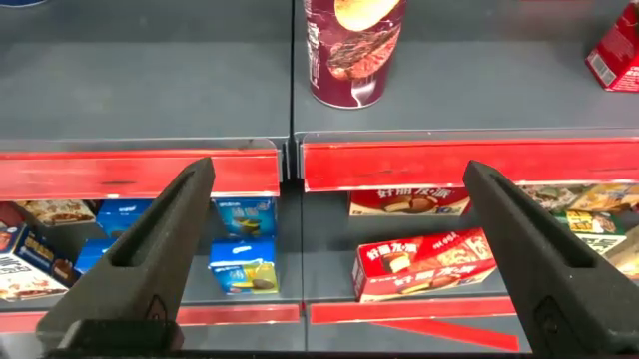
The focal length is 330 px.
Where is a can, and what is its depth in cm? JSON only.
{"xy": [353, 26], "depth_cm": 21.2}
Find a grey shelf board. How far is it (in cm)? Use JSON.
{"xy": [143, 70], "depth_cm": 30.3}
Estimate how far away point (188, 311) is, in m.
0.554
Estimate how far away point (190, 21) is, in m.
0.353
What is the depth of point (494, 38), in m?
0.326
